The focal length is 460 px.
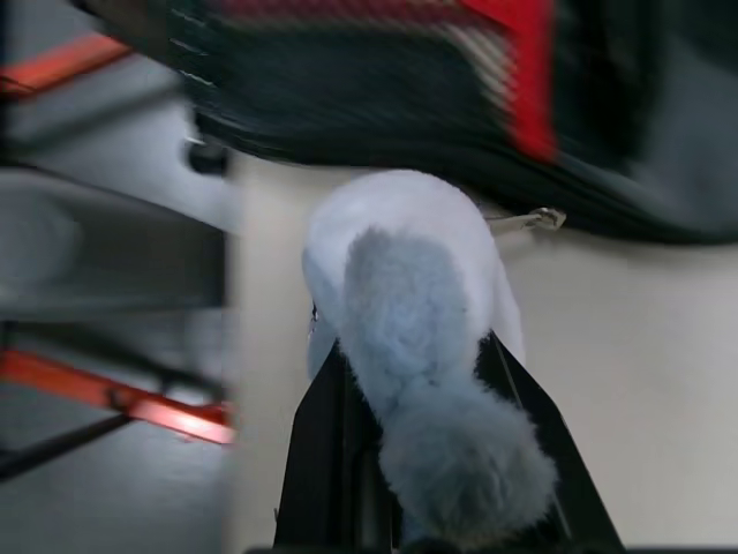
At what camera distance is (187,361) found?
842 millimetres

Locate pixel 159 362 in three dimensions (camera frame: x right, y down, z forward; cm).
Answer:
(-37.8, 16.0, 84.3)

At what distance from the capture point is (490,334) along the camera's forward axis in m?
0.073

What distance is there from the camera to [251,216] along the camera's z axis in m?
0.159

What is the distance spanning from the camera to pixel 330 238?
82 mm

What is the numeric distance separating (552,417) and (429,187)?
0.050 m

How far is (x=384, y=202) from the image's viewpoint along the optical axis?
0.086m

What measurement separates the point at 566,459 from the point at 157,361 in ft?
2.926

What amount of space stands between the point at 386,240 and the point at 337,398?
23 mm

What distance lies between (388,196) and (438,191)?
0.012m

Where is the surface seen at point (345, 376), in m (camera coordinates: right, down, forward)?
(-0.002, 0.014, 0.064)

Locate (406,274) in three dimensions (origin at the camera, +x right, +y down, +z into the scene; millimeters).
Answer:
(6, 0, 61)

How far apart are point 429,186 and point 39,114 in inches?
42.24

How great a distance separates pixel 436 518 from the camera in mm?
55

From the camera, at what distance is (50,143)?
2.910 feet

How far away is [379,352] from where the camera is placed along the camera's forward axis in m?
0.060

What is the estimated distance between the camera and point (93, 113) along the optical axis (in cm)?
89.2
